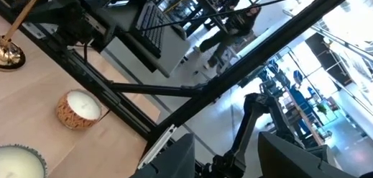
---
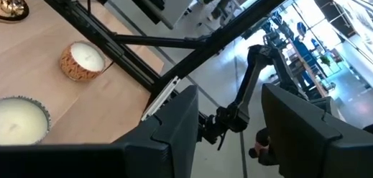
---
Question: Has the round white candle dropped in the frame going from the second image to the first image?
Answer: yes

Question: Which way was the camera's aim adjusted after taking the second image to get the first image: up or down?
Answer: up

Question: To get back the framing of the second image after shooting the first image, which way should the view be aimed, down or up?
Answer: down

